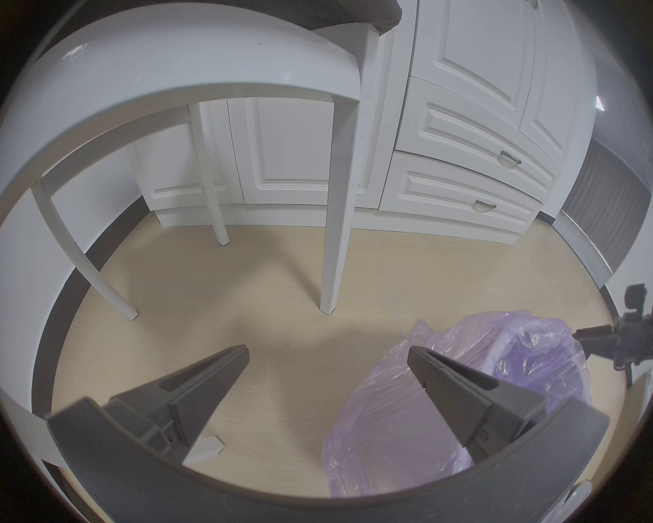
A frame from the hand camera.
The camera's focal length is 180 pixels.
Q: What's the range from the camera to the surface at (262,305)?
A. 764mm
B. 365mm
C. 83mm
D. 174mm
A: B
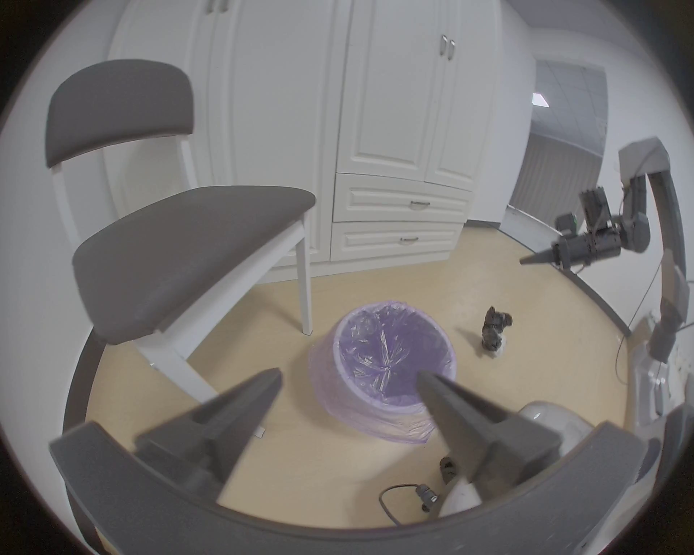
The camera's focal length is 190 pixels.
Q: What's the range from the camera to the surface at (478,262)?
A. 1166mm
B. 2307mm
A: A
